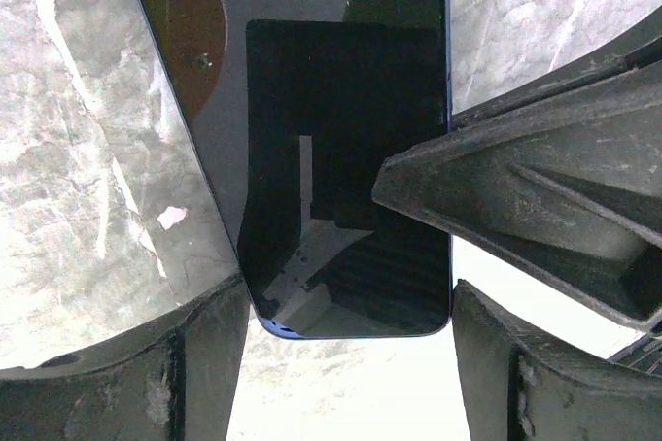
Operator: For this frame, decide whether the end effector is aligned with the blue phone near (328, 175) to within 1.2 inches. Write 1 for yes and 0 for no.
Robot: 0
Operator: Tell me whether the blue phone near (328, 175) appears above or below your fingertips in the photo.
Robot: above
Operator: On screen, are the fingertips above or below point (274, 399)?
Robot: above
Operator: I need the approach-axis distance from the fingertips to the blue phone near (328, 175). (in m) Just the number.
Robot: 0.010
